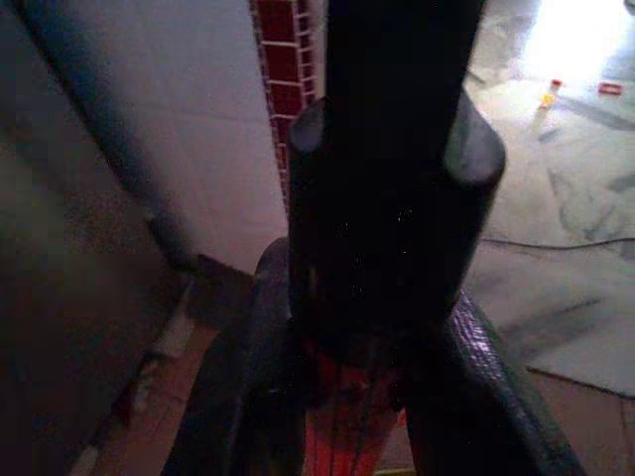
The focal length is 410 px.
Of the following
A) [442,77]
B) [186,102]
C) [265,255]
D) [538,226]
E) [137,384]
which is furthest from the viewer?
[538,226]

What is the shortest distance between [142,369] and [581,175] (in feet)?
4.12

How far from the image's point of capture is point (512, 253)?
0.99 meters

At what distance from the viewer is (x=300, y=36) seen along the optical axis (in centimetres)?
46.4

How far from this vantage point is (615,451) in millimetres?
719

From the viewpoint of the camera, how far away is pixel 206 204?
795 mm

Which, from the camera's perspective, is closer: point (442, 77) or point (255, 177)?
point (442, 77)

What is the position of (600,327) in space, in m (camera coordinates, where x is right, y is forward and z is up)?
(0.604, 0.852, -0.195)

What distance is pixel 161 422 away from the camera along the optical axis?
80.0 cm

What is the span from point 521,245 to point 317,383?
106.0 centimetres

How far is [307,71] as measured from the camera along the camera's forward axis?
1.633ft

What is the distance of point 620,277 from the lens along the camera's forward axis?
921 millimetres

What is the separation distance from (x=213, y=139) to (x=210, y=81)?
103mm

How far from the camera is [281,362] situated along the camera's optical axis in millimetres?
60

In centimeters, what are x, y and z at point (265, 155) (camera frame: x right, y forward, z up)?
(-8.1, 62.8, 12.6)

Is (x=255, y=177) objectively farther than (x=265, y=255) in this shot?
Yes

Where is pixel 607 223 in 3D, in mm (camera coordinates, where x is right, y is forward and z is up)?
(744, 1023, 33)

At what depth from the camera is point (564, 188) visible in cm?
111.7

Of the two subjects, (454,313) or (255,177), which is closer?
(454,313)

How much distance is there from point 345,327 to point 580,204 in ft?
4.05

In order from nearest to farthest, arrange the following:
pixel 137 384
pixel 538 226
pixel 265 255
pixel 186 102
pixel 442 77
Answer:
pixel 442 77 < pixel 265 255 < pixel 186 102 < pixel 137 384 < pixel 538 226

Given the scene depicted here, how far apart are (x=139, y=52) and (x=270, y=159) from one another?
0.785 feet

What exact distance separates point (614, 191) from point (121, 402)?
1327 millimetres
